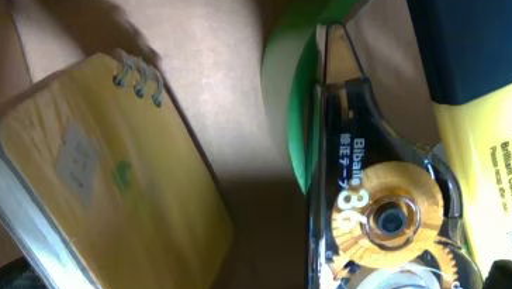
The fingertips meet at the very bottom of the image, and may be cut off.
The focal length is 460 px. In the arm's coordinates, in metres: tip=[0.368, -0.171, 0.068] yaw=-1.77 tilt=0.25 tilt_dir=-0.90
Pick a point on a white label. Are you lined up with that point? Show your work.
White label: pixel (79, 158)
Going straight down, the gripper lands at: (226, 158)
Gap right in the picture ≈ -0.036 m
Gap up in the picture ≈ 0.025 m
Picture right, in the arm's axes = (cos(yaw), sin(yaw)) = (cos(-1.77), sin(-1.77)) = (-0.198, -0.980)
Picture up, in the arm's axes = (-sin(yaw), cos(yaw)) = (0.980, -0.198)
Move = gap right × picture right + gap up × picture up = -0.036 × (-0.198, -0.980) + 0.025 × (0.980, -0.198) = (0.032, 0.030) m
Goal = tip + move = (0.368, -0.171) + (0.032, 0.030) = (0.400, -0.141) m
Length of the move = √(0.032² + 0.030²) = 0.044 m
Lined up (within 0.02 m)? 0.044 ≥ 0.02, so no
